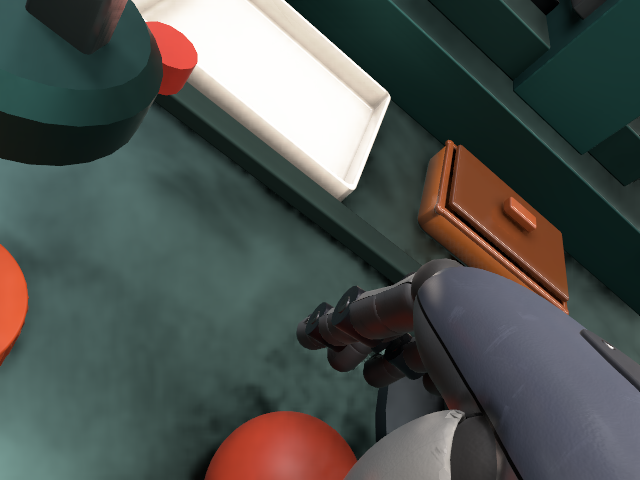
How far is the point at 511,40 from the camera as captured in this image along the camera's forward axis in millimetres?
453

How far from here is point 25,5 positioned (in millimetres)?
130

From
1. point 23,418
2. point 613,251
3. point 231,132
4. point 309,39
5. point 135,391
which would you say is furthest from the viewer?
point 613,251

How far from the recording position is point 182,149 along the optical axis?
0.280m

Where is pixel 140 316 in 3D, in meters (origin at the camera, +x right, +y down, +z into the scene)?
(-0.073, 0.031, 0.218)

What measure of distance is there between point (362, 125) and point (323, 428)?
262mm

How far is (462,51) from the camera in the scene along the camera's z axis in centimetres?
43.7

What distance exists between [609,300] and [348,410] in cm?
36.2

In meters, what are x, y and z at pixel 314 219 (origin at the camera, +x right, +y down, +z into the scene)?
(-0.003, -0.012, 0.305)

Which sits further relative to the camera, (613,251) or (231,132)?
(613,251)

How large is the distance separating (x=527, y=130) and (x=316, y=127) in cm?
18.9

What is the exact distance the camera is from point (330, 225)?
1.001 ft

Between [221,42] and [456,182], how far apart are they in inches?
7.22

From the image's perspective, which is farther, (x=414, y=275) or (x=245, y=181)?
(x=245, y=181)

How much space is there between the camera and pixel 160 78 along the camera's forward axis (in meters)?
0.154

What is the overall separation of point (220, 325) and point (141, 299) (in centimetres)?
3.6

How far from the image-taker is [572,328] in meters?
0.108

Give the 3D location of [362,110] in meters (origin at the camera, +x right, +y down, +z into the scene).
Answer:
(0.032, -0.098, 0.408)

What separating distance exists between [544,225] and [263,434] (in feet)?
1.080

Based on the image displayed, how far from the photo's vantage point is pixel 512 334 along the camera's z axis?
10.2 centimetres

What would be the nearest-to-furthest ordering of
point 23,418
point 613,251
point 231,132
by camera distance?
point 23,418 → point 231,132 → point 613,251

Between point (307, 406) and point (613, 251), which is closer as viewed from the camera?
point (307, 406)

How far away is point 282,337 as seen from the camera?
25.5cm
